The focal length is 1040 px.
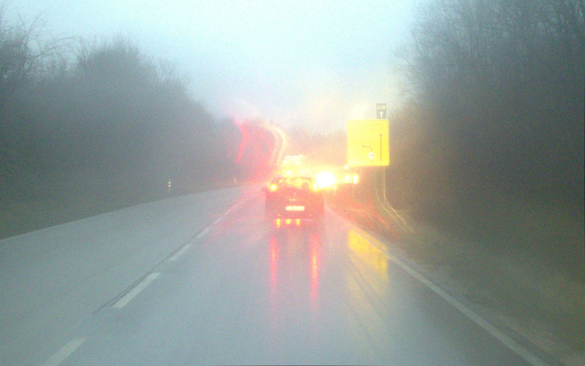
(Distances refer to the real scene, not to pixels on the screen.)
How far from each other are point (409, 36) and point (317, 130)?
717 cm

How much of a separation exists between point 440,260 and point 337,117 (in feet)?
131

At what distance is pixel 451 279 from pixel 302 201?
1290cm

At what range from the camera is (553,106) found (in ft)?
119

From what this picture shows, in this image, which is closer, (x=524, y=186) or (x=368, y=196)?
(x=524, y=186)

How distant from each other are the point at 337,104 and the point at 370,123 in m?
2.12

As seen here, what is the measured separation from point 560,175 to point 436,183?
86.1ft

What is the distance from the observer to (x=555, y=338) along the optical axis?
9.60 m

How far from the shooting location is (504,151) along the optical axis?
35.1 m

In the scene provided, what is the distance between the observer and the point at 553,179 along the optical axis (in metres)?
31.1

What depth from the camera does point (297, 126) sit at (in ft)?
189

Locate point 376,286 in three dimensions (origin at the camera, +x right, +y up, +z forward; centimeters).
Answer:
(473, -587, 5748)

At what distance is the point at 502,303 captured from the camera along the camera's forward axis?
479 inches

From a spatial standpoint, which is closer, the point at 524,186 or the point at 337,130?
the point at 524,186

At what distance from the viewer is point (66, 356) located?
833cm

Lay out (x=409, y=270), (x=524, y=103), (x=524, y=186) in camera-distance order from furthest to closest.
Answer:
(x=409, y=270), (x=524, y=103), (x=524, y=186)

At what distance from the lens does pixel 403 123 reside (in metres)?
57.5

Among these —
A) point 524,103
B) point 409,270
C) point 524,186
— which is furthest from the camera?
point 409,270

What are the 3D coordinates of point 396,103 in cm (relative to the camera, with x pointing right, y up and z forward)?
(582, 414, 5751)

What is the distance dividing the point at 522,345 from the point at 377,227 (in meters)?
48.3

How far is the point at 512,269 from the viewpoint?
16.5 m

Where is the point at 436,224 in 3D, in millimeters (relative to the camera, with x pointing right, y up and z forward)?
(8007, -2444, 57470)

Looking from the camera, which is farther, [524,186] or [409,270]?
[409,270]
